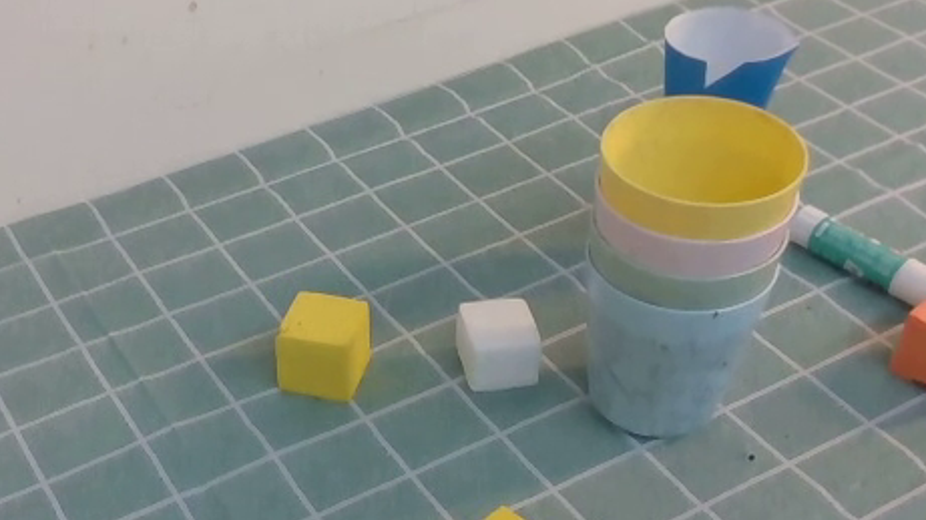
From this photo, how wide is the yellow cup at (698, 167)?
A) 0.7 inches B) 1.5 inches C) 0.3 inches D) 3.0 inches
D) 3.0 inches
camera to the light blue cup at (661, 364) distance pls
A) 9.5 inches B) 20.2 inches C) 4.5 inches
B) 20.2 inches
